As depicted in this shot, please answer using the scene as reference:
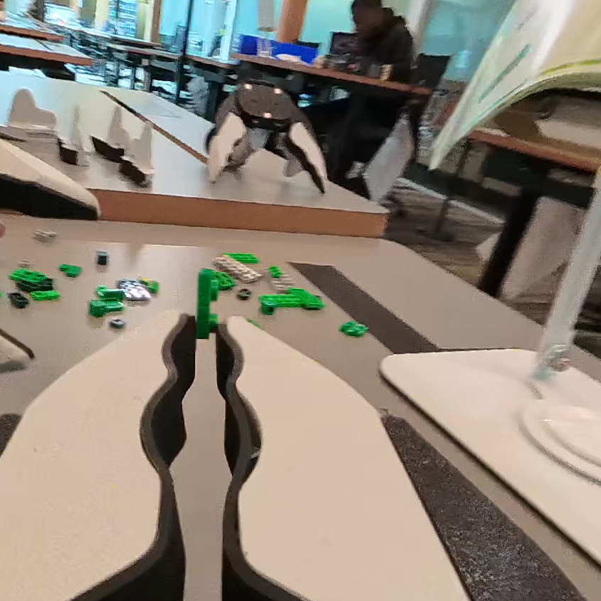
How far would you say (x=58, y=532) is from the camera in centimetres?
6.7

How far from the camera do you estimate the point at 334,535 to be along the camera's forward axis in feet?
0.241

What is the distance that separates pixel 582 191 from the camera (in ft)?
6.260

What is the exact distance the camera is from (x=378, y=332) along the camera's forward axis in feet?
1.474

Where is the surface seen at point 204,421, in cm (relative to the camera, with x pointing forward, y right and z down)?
(28.5, -5.1, 6.2)

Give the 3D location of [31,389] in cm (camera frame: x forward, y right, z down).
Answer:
(27.2, -13.9, 4.5)

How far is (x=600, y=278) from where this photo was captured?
12.196 feet

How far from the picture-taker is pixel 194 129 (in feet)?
3.558

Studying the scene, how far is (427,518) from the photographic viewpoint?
3.08 inches

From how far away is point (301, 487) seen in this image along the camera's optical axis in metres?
0.080

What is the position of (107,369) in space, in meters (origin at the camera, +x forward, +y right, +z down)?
(0.100, -0.036, 0.013)

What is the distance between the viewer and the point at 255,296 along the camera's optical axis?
0.462m
